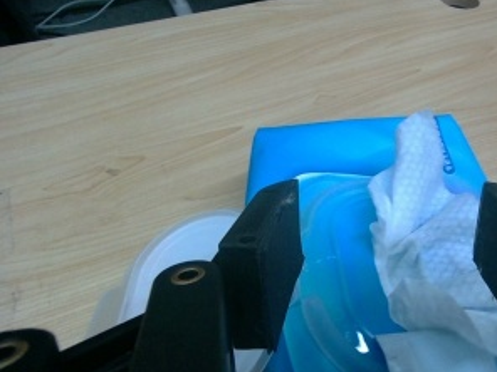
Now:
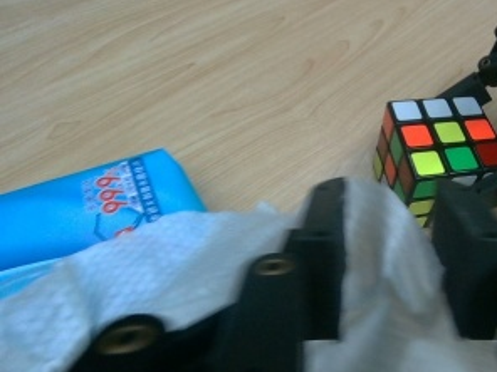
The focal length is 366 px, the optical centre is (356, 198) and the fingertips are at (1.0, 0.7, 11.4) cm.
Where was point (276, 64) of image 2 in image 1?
[488, 82]
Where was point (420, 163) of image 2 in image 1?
out of view
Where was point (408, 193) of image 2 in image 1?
out of view
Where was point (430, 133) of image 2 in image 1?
out of view
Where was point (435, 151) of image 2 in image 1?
out of view
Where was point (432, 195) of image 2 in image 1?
out of view
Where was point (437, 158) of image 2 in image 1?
out of view
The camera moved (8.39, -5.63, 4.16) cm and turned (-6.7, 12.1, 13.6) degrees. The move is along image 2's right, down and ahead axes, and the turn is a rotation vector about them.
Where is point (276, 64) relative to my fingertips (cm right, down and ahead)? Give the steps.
Same point in image 1: (488, 82)
Lens distortion: small
Corrected for the turn = (488, 82) rotated by (6.7, -12.1, -13.6) degrees = (375, 20)
Shift in x = 375 - 276 = 99 px
Pixels from centre = 375 - 356 = 19 px
Depth = (focal length * move right - pixels from centre * move ahead) / shift = (366 * 8.39 - 19 * 4.16) / 99 = (3070.74 - 79.04) / 99 = 2991.7 / 99 = 30.2 cm
Right of the camera = (x - centre x) * depth / focal length = (276 - 356) * 30.2 / 366 = -6.6 cm
Down from the camera = (y - centre y) * depth / focal length = (64 - 198) * 30.2 / 366 = -11.1 cm
From the fingertips = (right, down, depth) - fingertips = (-6.6, -11.1, 30.2) - (1.0, 0.7, 11.4) = (-7.6, -11.8, 18.8) cm
Between the fingers? no
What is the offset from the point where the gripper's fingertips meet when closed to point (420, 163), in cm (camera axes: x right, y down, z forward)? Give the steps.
Same point in image 1: out of view, so can't triangulate
Estimated depth: about 18.3 cm
Right of the camera = (x - centre x) * depth / focal length = (420 - 356) * 18.3 / 366 = 3.2 cm
Down from the camera = (y - centre y) * depth / focal length = (163 - 198) * 18.3 / 366 = -1.8 cm
From the fingertips = (right, down, depth) - fingertips = (3.2, -1.8, 18.3) - (1.0, 0.7, 11.4) = (2.2, -2.5, 6.9) cm
Between the fingers? no
